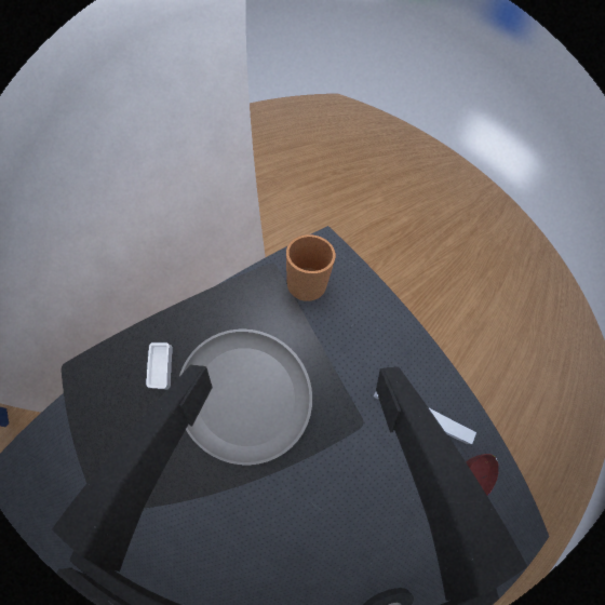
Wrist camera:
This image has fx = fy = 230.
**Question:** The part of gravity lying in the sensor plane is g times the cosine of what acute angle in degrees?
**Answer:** 64 deg.

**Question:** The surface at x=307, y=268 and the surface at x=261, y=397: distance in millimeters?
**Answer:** 213 millimeters.

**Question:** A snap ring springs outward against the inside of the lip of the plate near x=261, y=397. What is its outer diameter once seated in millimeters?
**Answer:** 174 millimeters.

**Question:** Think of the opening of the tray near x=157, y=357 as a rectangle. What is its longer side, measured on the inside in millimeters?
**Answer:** 62 millimeters.

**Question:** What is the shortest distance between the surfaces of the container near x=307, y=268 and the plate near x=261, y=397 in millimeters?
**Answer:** 76 millimeters.

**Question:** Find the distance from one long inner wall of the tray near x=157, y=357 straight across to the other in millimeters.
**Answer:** 30 millimeters.

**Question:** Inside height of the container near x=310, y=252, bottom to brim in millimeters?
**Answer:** 75 millimeters.

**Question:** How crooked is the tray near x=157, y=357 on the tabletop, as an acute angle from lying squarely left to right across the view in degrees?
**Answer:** 85 deg.

